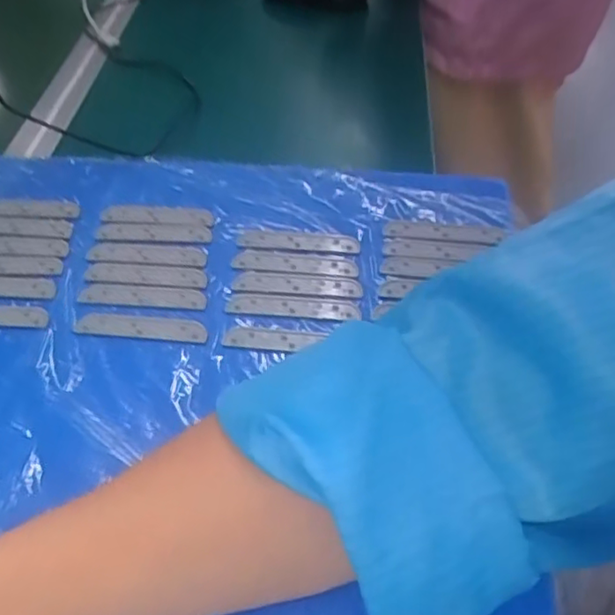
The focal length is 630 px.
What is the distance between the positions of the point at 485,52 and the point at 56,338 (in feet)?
1.671

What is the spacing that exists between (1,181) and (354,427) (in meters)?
0.382

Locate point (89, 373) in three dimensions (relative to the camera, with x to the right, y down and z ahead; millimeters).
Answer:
(-120, 36, 346)

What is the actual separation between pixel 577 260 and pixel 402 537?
116 millimetres

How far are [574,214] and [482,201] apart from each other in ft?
0.608

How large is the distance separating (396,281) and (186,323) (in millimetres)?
127

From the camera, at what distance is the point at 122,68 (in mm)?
590

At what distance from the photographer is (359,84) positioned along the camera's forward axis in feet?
2.524

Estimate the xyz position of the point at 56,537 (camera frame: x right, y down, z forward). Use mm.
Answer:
(-89, 82, 222)

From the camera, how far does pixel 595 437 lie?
0.210 m

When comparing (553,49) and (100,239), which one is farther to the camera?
(553,49)

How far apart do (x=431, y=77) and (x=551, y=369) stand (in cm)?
53.4

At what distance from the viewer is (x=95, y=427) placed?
1.053 feet

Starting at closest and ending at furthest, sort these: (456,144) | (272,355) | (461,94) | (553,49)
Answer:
(272,355)
(553,49)
(461,94)
(456,144)

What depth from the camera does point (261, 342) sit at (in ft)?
1.156

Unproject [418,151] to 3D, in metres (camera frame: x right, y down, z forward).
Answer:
(0.162, -0.230, 0.919)

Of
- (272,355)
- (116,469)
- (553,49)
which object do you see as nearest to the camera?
(116,469)

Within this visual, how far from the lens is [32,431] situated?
1.046ft

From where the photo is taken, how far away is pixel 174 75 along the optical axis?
1.803 feet

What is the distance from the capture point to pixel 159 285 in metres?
0.386

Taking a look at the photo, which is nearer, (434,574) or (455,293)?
(434,574)

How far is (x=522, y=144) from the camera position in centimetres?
91.5
